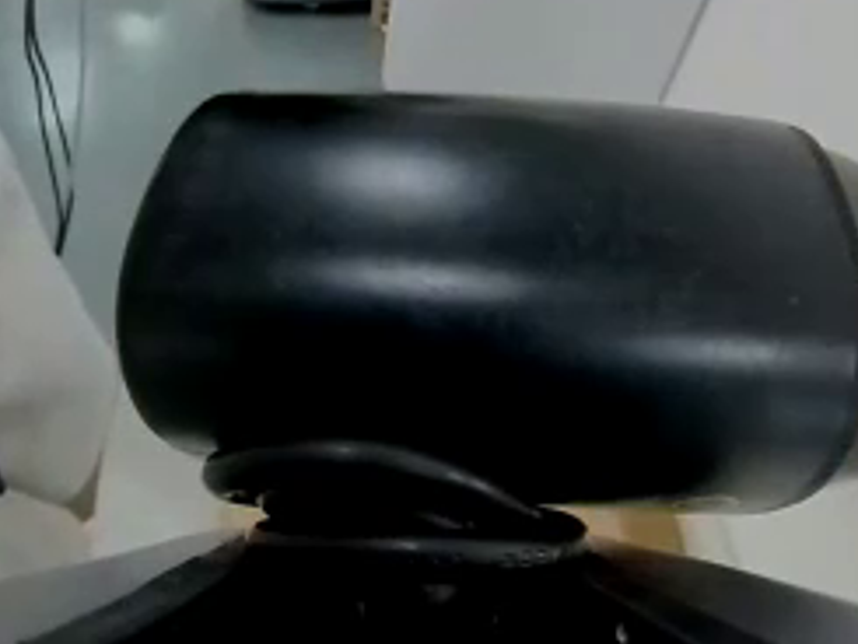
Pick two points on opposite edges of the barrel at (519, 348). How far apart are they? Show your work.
Physical span: about 6.7 cm
Edge pixels: (510, 491), (537, 100)
Span in the image = sqrt((537 - 510)^2 + (491 - 100)^2) = 392 px
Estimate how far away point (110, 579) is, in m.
0.07
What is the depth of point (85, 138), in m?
1.63
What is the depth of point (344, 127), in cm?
8.9
